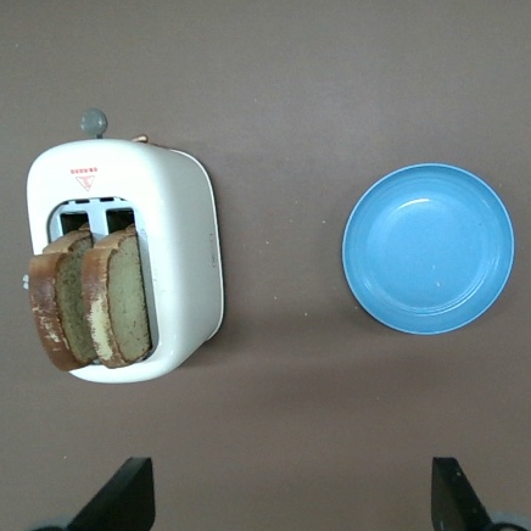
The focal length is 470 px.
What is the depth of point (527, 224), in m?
0.562
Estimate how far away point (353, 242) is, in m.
0.557
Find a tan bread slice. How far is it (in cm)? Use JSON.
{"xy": [113, 286], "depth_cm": 36.2}
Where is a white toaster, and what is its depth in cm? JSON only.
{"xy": [107, 185], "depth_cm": 40.5}
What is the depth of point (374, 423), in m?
0.612
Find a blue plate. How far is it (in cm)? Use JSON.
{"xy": [430, 241], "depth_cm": 56.3}
